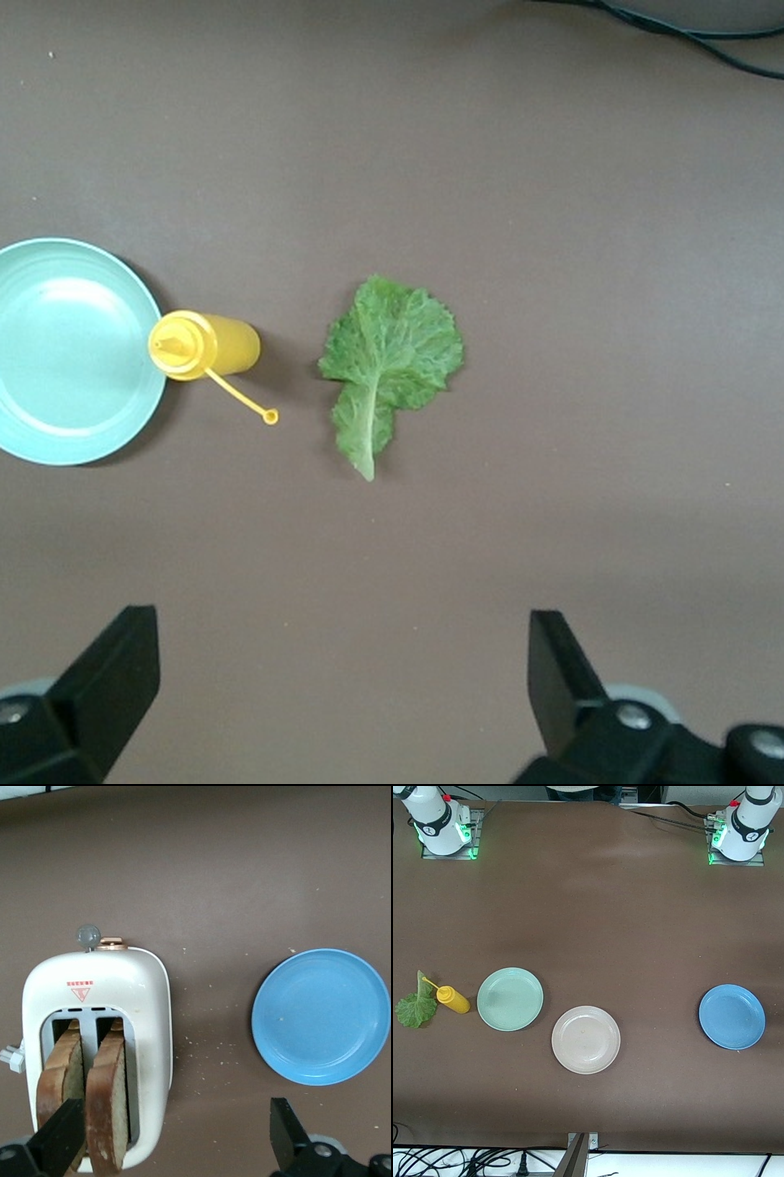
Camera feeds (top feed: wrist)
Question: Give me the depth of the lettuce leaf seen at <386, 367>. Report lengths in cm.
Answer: The camera is 55.0 centimeters from the lettuce leaf seen at <386, 367>.

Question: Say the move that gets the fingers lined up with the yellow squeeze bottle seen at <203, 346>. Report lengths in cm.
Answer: Slide 11.2 centimeters left and 6.1 centimeters up.

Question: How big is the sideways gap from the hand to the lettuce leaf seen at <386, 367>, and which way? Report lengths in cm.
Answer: My estimate is 1.0 centimeters right.

